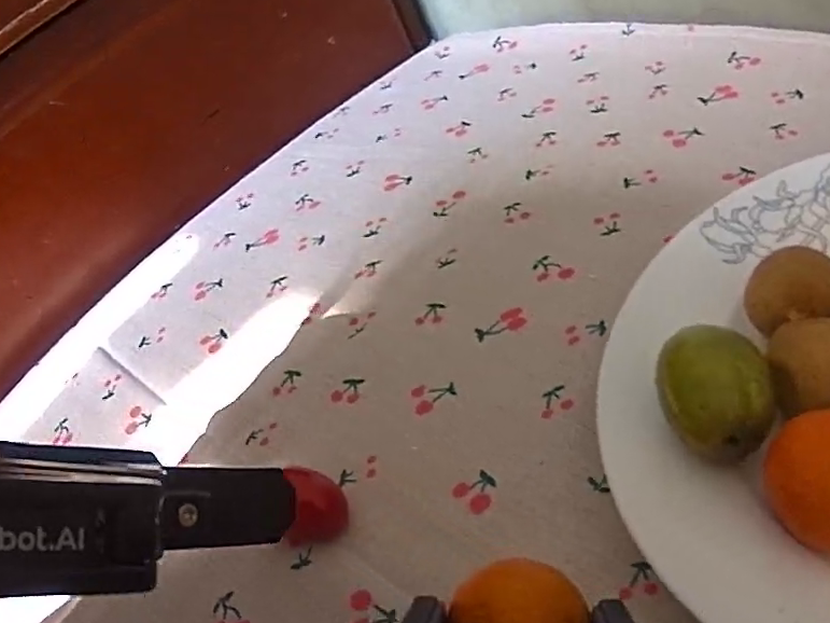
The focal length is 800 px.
Which side of the frame, right or left, is free of the green fruit at column 713, row 377? left
To look directly at the orange at column 826, row 465, should a person facing the camera head-on turn right or left? left
